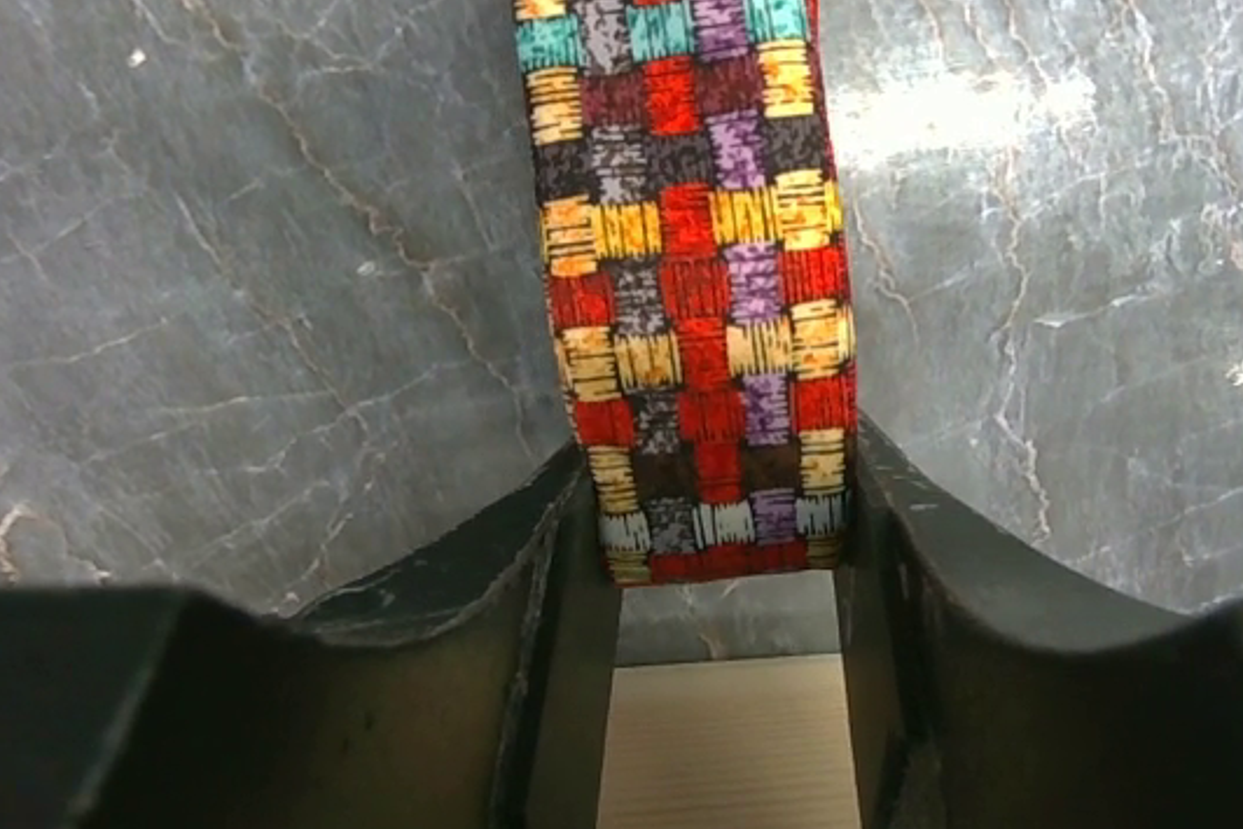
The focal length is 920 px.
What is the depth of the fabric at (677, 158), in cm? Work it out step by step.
Real span: about 3.4 cm
Edges: (536, 167), (830, 150)
Apparent span = sqrt((830 - 536)^2 + (167 - 150)^2) = 294 px
Distance = focal length * real span / apparent span = 920 * 3.4 / 294 = 10.6 cm
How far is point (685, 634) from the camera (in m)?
0.173
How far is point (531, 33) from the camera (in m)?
0.105
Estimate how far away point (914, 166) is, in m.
0.141
